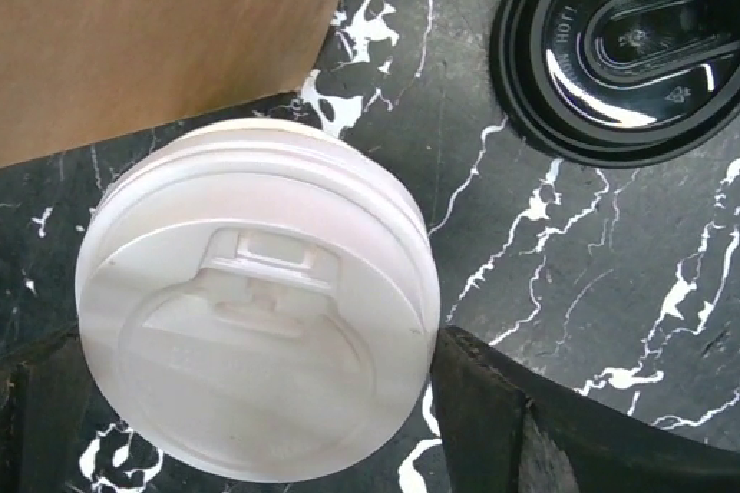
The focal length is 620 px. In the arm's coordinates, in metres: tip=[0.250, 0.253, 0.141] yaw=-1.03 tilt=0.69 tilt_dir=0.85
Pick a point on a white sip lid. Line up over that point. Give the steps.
White sip lid: at (257, 273)
Spot straight below the gripper: (258, 337)
Gap right in the image ≈ 0.008 m
Gap up in the image ≈ 0.023 m
Image right, in the arm's axes = (cos(yaw), sin(yaw)) = (cos(-1.03), sin(-1.03)) = (0.515, -0.857)
Image up, in the arm's axes = (-sin(yaw), cos(yaw)) = (0.857, 0.515)
Move = gap right × image right + gap up × image up = 0.008 × (0.515, -0.857) + 0.023 × (0.857, 0.515) = (0.024, 0.005) m
Target = tip + move = (0.250, 0.253) + (0.024, 0.005) = (0.274, 0.258) m
Length of the move = √(0.024² + 0.005²) = 0.025 m
Lined up before moving (within 0.02 m)? 0.025 ≥ 0.02, so no
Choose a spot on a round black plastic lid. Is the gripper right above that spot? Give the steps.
Round black plastic lid: at (637, 15)
Spot straight below the gripper: (258, 337)
Gap right in the image ≈ 0.101 m
Gap up in the image ≈ 0.085 m
Image right, in the arm's axes = (cos(yaw), sin(yaw)) = (cos(-1.03), sin(-1.03)) = (0.515, -0.857)
Image up, in the arm's axes = (-sin(yaw), cos(yaw)) = (0.857, 0.515)
Move = gap right × image right + gap up × image up = 0.101 × (0.515, -0.857) + 0.085 × (0.857, 0.515) = (0.125, -0.043) m
Target = tip + move = (0.250, 0.253) + (0.125, -0.043) = (0.375, 0.210) m
Length of the move = √(0.125² + (-0.043)²) = 0.132 m
Lined up (within 0.02 m)? 0.132 ≥ 0.02, so no
